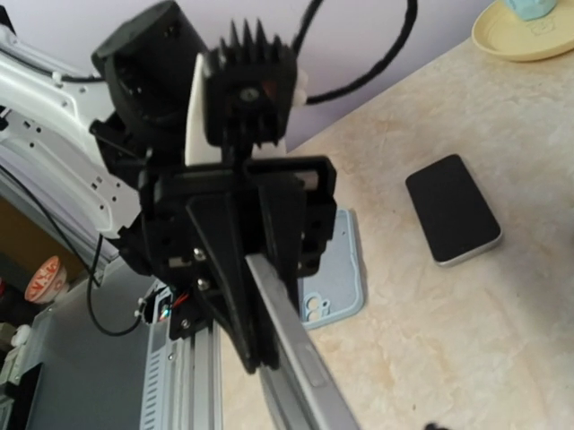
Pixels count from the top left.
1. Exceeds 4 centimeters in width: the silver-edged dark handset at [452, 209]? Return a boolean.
true
